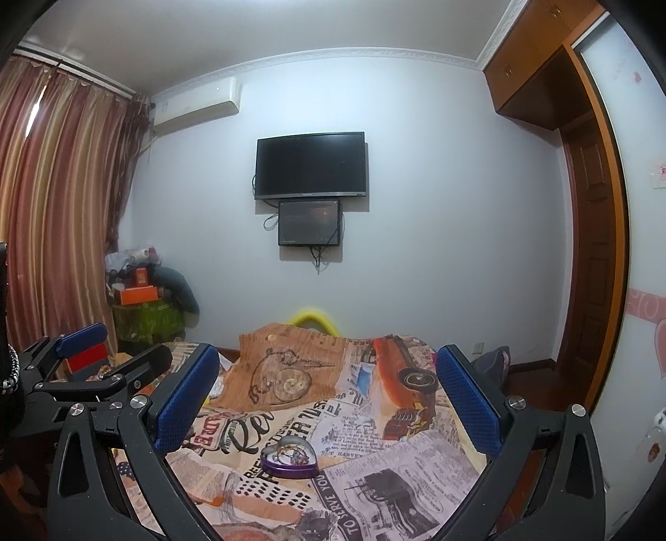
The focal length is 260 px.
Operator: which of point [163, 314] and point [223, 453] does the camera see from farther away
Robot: point [163, 314]
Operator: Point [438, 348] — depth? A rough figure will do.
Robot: 1.6 meters
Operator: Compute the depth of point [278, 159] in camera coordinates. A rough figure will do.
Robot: 1.6 meters
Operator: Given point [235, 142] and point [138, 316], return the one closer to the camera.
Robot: point [138, 316]
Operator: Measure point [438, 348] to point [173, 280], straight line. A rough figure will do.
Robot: 1.9 meters
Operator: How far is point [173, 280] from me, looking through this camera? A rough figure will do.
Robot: 1.6 meters
